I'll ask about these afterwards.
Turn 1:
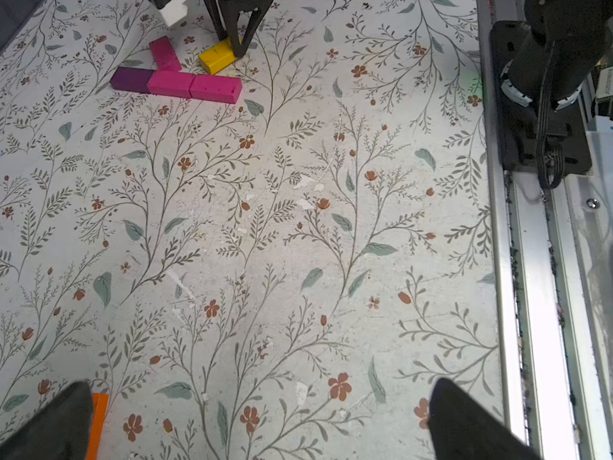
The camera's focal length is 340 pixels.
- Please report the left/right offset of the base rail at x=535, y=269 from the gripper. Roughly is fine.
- right: 23 centimeters
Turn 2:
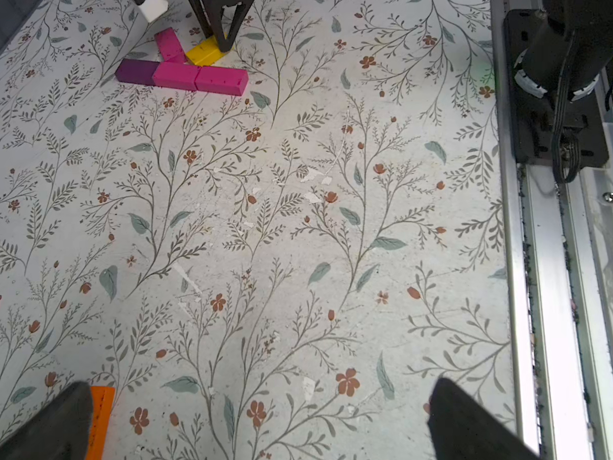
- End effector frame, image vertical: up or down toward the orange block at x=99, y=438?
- down
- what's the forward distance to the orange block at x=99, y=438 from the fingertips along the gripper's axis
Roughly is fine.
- 10 centimeters
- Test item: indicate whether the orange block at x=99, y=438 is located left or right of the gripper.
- left
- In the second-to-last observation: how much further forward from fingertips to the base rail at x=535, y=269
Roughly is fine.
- 17 centimeters
